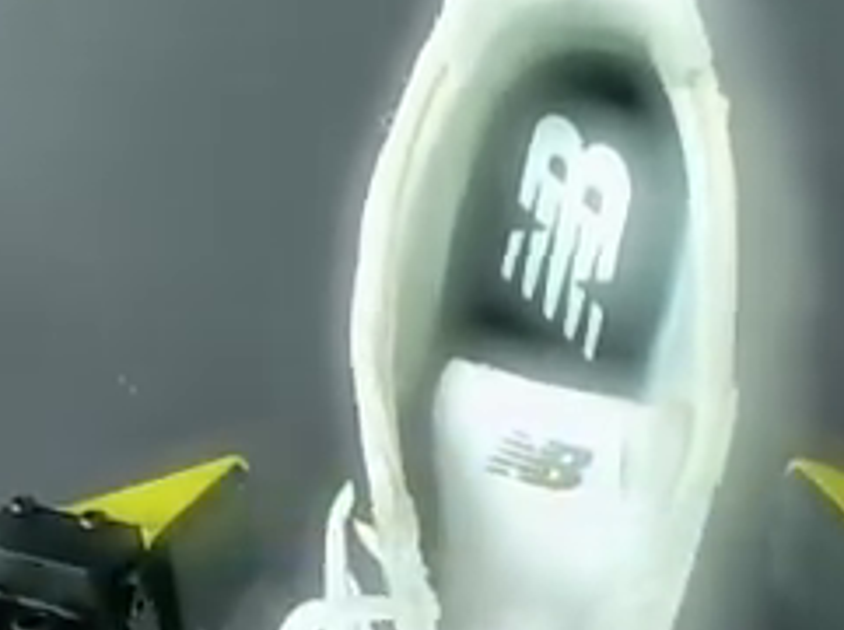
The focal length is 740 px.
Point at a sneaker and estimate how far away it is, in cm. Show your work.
Location: (537, 400)
Edges: (351, 361), (729, 436)
Size in the image = sqrt((729 - 351)**2 + (436 - 361)**2) = 385 px
Physical size ~ 7.6 cm
Distance = focal length * physical size / size in the image = 740 * 7.6 / 385 = 14.6 cm
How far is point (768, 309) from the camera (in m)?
0.23
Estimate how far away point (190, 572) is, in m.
0.08
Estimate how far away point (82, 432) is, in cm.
24.3
